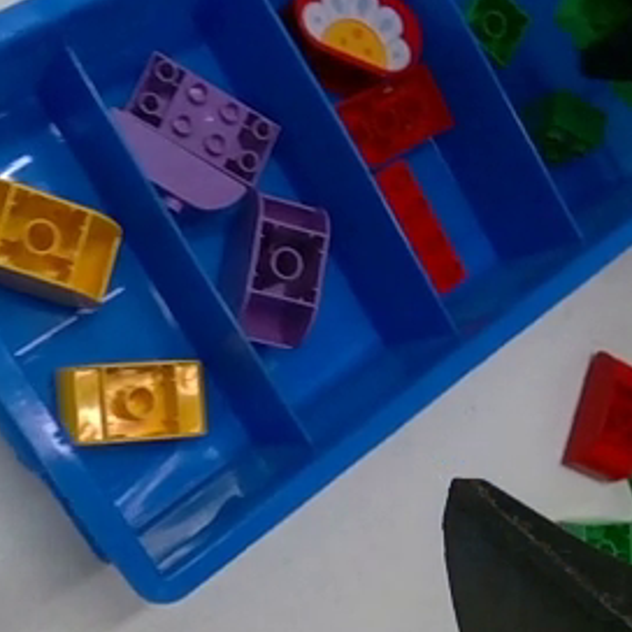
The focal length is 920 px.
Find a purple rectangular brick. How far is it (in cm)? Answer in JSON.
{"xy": [279, 240], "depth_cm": 38.6}
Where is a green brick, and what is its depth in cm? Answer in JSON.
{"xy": [498, 24], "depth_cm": 44.7}
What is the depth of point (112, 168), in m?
0.361
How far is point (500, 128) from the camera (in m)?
0.412
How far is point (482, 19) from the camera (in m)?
0.442
